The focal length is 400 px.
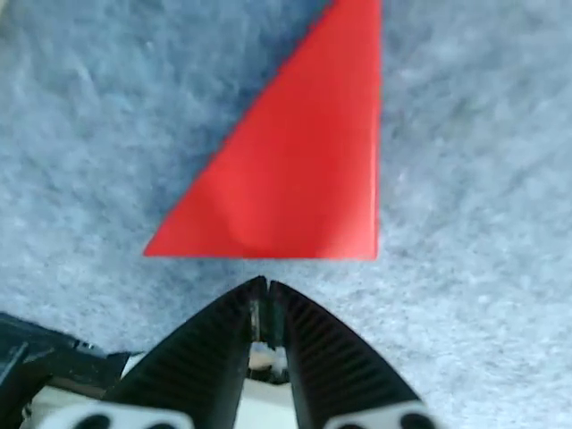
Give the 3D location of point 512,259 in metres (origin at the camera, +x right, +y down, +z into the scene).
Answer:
(0.062, 0.013, 0.116)

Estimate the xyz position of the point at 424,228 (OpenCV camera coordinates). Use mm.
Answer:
(35, 4, 111)

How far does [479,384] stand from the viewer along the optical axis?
163 mm

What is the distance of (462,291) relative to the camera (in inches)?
5.00

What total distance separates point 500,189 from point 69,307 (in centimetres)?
15.5

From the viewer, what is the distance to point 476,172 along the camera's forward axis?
0.10 metres

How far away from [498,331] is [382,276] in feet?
0.16

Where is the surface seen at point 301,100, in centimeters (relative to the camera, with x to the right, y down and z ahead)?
(0.1, -2.5, 8.7)

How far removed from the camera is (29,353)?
176mm

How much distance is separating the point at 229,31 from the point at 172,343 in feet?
0.23

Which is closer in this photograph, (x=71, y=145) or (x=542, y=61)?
(x=542, y=61)

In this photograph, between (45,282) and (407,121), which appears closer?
(407,121)

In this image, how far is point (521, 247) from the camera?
4.42 inches

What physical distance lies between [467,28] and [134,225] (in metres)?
0.10

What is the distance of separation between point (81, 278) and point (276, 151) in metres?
0.09

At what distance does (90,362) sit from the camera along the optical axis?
18.1 centimetres

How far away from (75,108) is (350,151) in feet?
0.22

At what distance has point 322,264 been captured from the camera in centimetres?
12.4

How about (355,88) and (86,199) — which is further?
(86,199)

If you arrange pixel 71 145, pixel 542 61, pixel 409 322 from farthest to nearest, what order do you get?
pixel 409 322 > pixel 71 145 > pixel 542 61

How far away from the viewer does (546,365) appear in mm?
149

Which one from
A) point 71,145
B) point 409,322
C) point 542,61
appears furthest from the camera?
point 409,322

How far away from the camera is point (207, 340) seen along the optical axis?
0.10 metres
